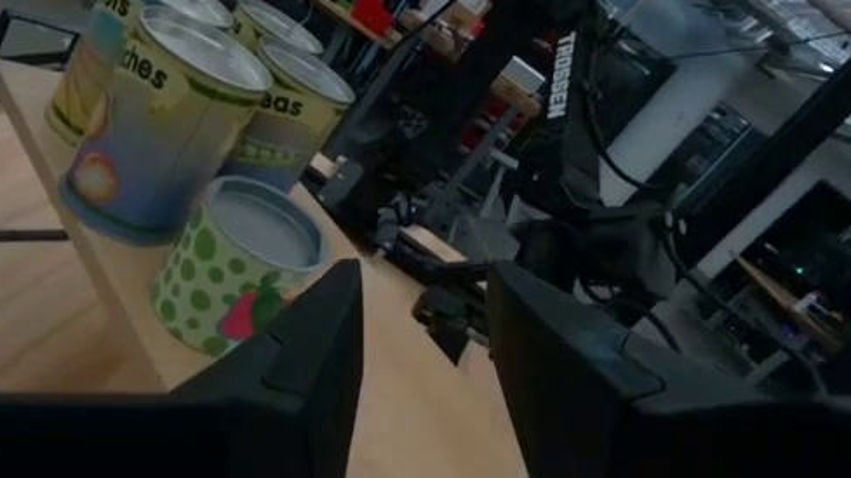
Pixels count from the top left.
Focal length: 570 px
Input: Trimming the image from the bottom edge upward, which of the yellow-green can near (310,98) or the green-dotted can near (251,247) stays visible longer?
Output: The yellow-green can
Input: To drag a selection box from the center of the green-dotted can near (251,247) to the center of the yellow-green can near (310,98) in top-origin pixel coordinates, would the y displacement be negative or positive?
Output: Negative
